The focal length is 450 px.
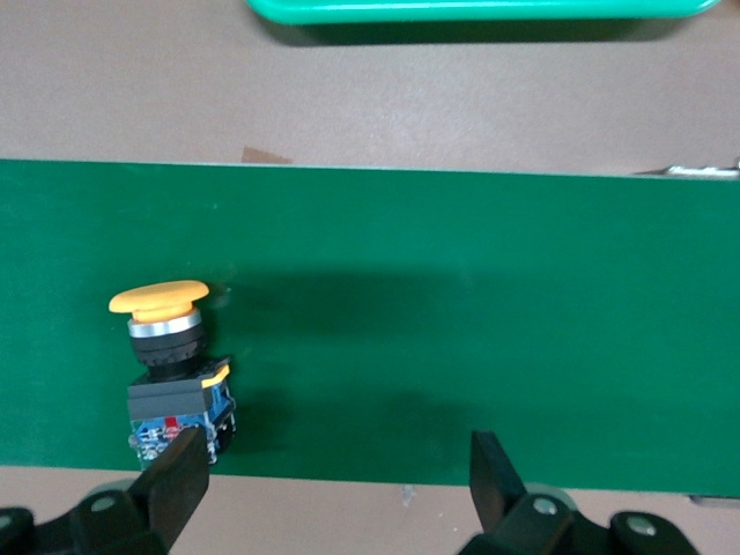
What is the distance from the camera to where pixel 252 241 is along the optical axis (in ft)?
0.65

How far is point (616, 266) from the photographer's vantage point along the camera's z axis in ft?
0.65

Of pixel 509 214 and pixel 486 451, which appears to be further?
pixel 509 214

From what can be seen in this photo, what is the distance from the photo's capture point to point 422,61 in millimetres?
250

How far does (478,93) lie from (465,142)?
2.8cm

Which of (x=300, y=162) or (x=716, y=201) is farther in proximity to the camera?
(x=300, y=162)

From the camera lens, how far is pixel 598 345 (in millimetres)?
203

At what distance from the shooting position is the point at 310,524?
11.86 inches

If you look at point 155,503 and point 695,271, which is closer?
point 155,503

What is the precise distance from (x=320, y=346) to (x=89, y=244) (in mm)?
114

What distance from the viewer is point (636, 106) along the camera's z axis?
0.25 metres

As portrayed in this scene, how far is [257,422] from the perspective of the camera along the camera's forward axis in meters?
0.21

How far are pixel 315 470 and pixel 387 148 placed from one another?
0.18m

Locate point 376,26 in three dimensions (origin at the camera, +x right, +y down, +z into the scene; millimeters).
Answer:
(2, -141, 247)

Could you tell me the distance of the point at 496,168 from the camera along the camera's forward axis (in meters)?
0.26

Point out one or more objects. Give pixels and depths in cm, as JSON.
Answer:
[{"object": "yellow-capped button", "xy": [175, 370], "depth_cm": 18.6}]

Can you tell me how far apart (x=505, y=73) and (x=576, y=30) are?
0.144 ft

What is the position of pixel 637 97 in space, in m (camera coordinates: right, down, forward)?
(0.149, -0.103, 0.250)
